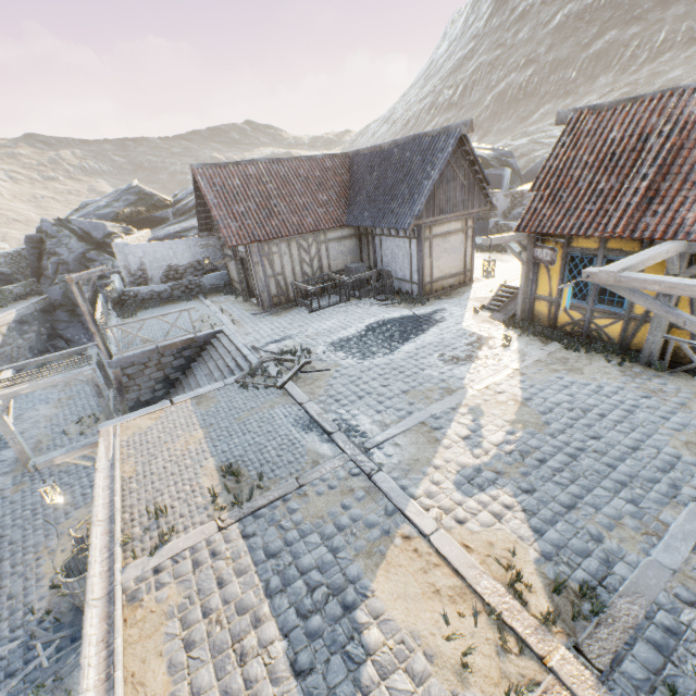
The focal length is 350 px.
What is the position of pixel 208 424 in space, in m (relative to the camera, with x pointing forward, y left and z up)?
(8.18, 3.28, -1.80)

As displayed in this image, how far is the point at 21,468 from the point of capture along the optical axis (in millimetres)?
12609

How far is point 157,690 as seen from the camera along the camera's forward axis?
379 cm

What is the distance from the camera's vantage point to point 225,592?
465 cm

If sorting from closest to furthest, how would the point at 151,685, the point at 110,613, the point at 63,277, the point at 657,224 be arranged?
the point at 151,685 < the point at 110,613 < the point at 657,224 < the point at 63,277

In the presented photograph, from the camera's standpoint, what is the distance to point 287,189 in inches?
615

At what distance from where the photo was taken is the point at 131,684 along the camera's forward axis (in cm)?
386

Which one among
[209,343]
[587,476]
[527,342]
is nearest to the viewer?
[587,476]

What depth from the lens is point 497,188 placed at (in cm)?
2703

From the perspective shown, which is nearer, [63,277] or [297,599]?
[297,599]

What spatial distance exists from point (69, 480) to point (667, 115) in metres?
19.8

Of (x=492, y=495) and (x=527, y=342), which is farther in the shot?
(x=527, y=342)

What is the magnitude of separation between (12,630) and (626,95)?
88.0 metres

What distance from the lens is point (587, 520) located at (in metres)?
5.00

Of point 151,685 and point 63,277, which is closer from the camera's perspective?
point 151,685

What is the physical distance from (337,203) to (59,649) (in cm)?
1671

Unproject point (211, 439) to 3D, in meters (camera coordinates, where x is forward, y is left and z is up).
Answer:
(7.65, 3.00, -2.02)

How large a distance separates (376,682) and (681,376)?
8.75 m

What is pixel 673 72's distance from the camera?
5644 centimetres

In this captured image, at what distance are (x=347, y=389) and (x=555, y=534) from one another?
5149 mm

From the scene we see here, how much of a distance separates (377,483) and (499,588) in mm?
2247

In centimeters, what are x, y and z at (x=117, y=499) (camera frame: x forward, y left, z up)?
(623, 412, -272)

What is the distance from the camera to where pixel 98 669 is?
13.1 ft
